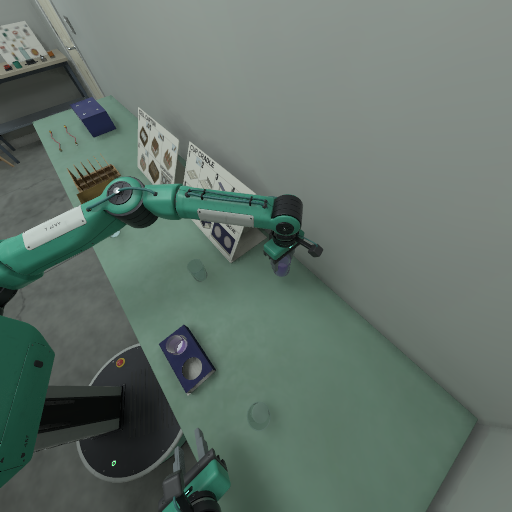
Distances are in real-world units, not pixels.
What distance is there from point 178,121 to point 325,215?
0.87 meters

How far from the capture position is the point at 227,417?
1.914 ft

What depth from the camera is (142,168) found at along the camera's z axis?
3.855ft

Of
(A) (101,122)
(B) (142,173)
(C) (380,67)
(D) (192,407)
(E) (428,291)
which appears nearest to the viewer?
(C) (380,67)

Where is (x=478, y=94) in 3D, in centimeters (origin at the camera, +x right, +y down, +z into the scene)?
(25.7, -18.7, 24.5)

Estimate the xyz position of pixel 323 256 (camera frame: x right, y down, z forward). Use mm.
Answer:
(220, 2, 691)

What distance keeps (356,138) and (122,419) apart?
1.45 m

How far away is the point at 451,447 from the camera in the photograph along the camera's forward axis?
1.725ft

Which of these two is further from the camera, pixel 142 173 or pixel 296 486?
pixel 142 173

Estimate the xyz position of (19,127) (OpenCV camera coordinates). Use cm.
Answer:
(-300.1, -163.1, 269.1)

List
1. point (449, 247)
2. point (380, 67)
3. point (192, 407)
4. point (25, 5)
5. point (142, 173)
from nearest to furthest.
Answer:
point (380, 67)
point (449, 247)
point (192, 407)
point (142, 173)
point (25, 5)

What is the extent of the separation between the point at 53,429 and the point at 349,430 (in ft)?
3.08

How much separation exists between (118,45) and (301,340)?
1573mm

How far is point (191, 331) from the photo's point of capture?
2.338 feet

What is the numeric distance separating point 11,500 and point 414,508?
186.9 cm

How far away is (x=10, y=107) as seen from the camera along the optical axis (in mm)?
2736

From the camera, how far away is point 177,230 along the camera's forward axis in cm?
95.3

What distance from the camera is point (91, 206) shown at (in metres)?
0.46

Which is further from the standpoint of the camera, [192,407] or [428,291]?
[192,407]

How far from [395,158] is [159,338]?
789 millimetres

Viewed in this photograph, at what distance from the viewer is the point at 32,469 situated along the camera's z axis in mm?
1156

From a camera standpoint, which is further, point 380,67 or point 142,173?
point 142,173

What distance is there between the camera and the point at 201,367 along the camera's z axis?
650mm
